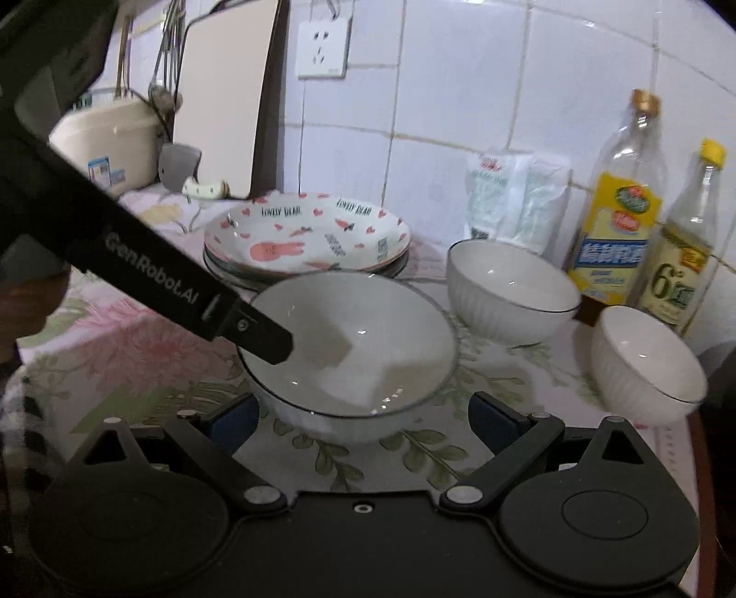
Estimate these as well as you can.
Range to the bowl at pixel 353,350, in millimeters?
It's 223 millimeters away.

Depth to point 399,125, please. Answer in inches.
The depth is 15.2 inches.

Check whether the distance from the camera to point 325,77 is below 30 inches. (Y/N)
Y

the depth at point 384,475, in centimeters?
17.3 centimeters from the camera.

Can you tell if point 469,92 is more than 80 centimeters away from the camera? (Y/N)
N

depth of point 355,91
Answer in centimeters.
Looks like 38.8 centimeters.

